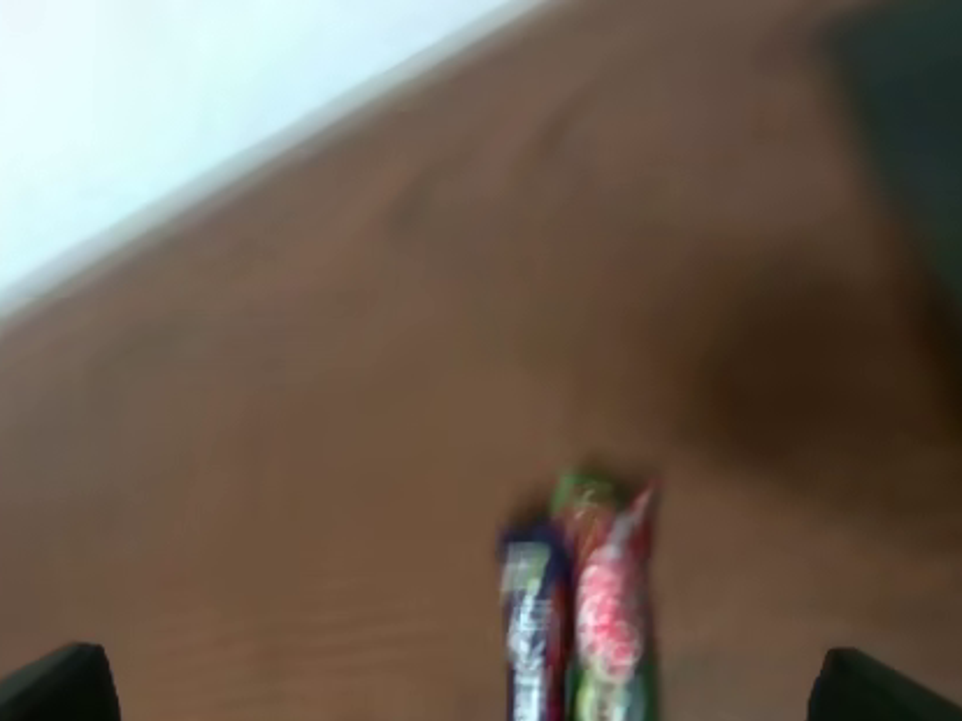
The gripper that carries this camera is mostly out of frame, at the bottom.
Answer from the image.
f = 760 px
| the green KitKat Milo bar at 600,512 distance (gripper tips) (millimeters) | 197 |
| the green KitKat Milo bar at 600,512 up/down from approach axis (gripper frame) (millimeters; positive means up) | -84 |
